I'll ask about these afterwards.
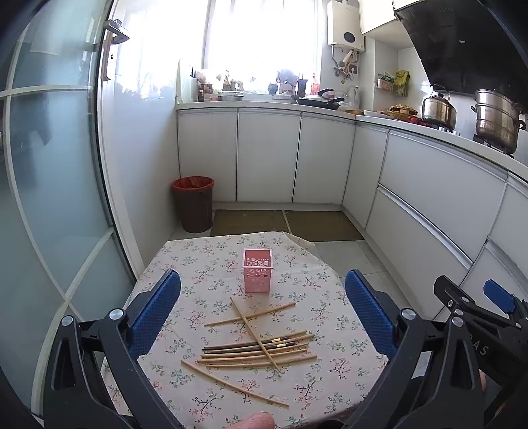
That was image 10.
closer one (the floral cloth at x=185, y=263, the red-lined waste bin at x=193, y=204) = The floral cloth.
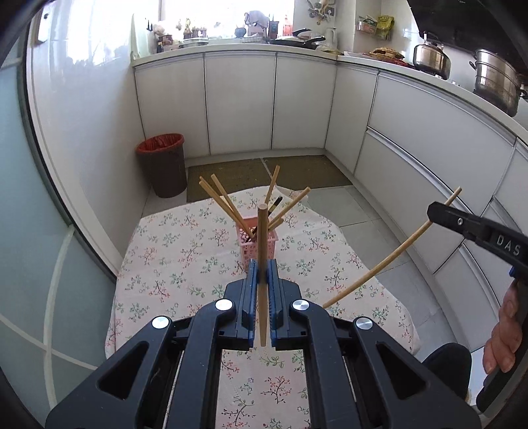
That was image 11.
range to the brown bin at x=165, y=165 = 906 millimeters.
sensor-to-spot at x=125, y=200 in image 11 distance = 751 millimeters.
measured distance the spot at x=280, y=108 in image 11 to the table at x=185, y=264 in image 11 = 1060 millimeters.
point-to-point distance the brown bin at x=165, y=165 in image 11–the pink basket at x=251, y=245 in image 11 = 757 millimeters.
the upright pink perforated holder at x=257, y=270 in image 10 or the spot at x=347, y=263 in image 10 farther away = The spot at x=347, y=263 in image 10.
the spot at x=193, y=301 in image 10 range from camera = 484 millimeters.
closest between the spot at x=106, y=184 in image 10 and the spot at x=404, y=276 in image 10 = The spot at x=106, y=184 in image 10.
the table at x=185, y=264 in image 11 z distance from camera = 453 millimeters.
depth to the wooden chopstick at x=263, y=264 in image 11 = 120 millimeters.
